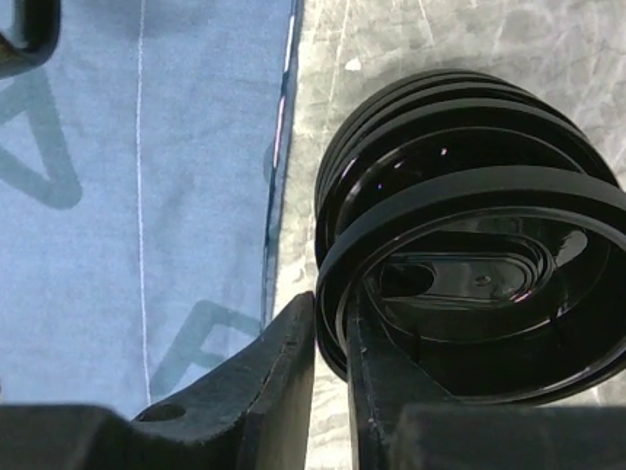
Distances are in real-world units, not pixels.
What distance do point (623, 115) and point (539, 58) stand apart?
0.043 metres

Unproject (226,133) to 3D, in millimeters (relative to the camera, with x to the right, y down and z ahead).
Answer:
(-30, -35, 201)

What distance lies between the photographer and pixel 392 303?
0.540ft

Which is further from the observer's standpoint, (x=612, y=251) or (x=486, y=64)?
(x=486, y=64)

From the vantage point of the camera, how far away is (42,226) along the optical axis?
0.212m

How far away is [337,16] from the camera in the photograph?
7.44 inches

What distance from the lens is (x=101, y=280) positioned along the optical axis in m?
0.224

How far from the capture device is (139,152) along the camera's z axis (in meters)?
0.202

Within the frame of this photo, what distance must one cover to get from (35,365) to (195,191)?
10.4 cm

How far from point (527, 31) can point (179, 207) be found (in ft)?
0.455

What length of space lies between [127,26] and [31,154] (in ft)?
0.183

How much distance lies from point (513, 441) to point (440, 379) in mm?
141

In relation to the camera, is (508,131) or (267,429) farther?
(508,131)

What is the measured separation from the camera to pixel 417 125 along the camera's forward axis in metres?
0.145

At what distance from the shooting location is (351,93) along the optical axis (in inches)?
7.88

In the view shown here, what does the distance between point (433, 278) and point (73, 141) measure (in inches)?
5.10

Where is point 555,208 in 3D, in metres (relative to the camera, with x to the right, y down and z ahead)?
(0.051, -0.005, 0.117)

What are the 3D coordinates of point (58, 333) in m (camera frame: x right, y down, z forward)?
(-0.101, 0.039, 0.233)

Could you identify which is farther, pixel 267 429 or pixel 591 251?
pixel 591 251

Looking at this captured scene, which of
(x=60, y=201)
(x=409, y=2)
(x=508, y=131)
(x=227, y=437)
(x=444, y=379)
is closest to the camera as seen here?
(x=227, y=437)

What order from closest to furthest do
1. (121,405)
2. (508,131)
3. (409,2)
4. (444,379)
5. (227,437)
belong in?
(227,437) → (508,131) → (444,379) → (409,2) → (121,405)

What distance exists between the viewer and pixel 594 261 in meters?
0.147

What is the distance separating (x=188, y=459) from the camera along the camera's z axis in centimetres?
4.4
